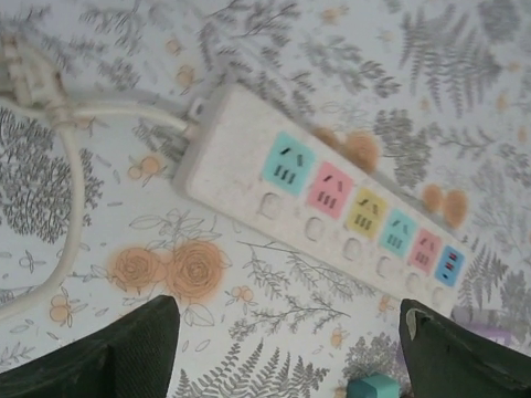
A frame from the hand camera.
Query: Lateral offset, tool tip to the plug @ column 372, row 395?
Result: 7.8 centimeters to the right
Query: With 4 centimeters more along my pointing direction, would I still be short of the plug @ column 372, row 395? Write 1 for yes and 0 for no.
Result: 1
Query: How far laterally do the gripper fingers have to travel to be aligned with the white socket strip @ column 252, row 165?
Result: 2.4 centimeters to the left
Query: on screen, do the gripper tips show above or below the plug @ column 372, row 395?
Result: above
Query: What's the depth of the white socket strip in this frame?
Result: 28.4 centimeters
